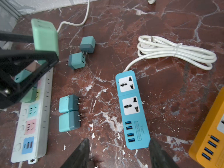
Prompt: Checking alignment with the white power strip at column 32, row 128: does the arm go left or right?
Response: Left

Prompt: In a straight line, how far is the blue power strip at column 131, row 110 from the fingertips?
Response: 12.3cm

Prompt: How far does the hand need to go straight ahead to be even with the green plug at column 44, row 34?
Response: 7.3cm

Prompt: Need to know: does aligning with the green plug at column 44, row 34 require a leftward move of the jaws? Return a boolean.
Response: True

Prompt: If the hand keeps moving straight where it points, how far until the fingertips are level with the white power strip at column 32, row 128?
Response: 12.4cm

